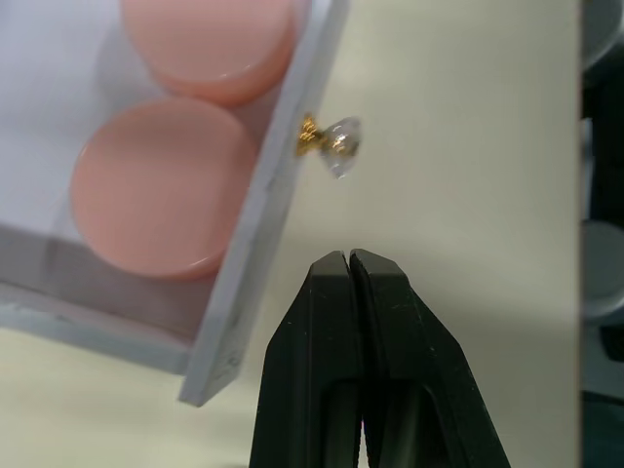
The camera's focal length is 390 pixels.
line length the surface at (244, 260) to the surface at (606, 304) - 7.4 inches.
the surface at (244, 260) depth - 3.3 inches.
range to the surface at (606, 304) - 7.2 inches.
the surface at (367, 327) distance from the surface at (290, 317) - 0.5 inches.
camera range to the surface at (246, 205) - 3.3 inches.
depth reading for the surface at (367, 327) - 2.7 inches.
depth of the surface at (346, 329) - 2.5 inches.
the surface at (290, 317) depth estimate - 2.8 inches.
